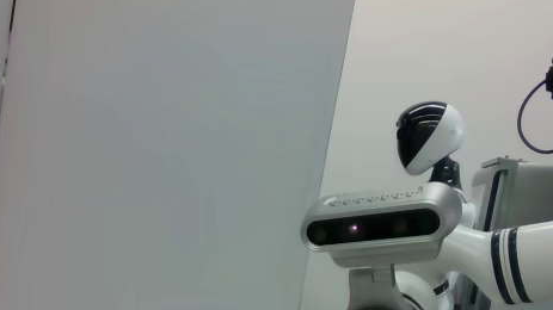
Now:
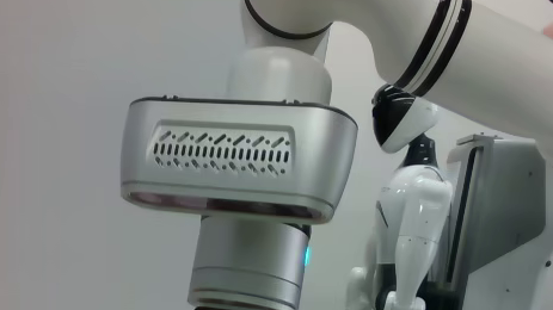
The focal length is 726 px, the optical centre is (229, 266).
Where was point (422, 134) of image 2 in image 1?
[446, 156]
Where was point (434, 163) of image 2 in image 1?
[458, 186]
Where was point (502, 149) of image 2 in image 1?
[526, 173]
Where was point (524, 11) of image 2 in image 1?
[552, 36]
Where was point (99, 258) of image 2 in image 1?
[120, 264]
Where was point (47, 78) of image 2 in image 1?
[75, 92]
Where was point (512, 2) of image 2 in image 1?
[540, 28]
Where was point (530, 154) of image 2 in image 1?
out of view
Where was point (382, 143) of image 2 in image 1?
[406, 165]
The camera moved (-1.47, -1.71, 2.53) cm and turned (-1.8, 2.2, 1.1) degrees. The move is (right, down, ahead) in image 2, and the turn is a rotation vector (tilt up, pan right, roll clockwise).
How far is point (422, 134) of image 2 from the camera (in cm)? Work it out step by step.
In image 1: (446, 156)
Lens distortion: small
Corrected for the turn = (446, 156) rotated by (1.8, -2.2, -1.1) degrees = (415, 130)
Disparity in x = 415 - 422 = -7 px, too small to triangulate
Depth by eye ≈ 214.6 cm
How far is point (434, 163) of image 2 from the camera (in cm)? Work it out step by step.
In image 1: (458, 186)
Lens distortion: small
Corrected for the turn = (458, 186) rotated by (1.8, -2.2, -1.1) degrees = (427, 160)
Disparity in x = 427 - 434 = -7 px, too small to triangulate
Depth by eye ≈ 211.6 cm
